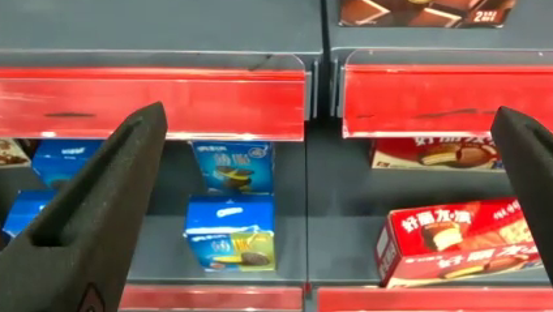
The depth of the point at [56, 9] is 24.5 centimetres.
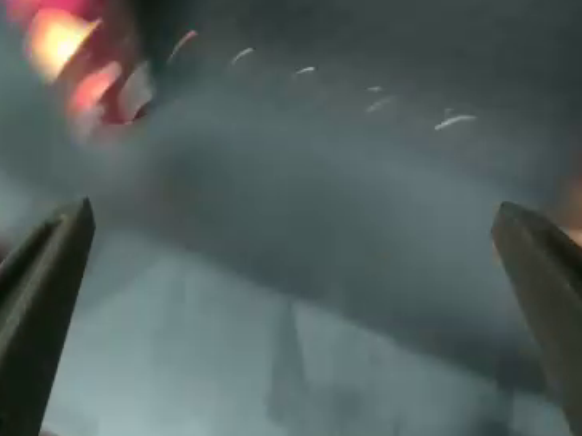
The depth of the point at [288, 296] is 36.4 centimetres.
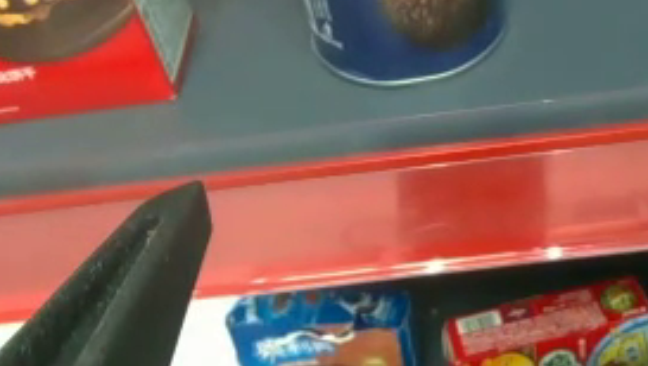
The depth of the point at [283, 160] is 22.2 centimetres.
